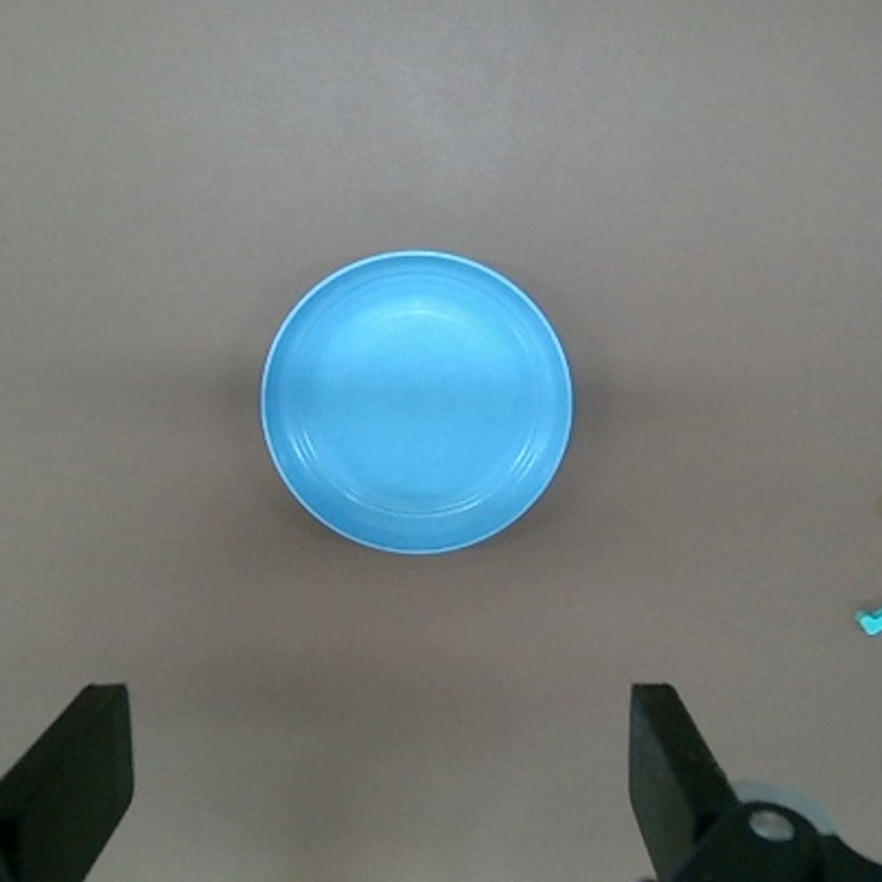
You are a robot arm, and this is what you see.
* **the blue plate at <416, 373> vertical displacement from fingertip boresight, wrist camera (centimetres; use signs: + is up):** +3
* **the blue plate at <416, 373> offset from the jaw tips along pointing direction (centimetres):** 40
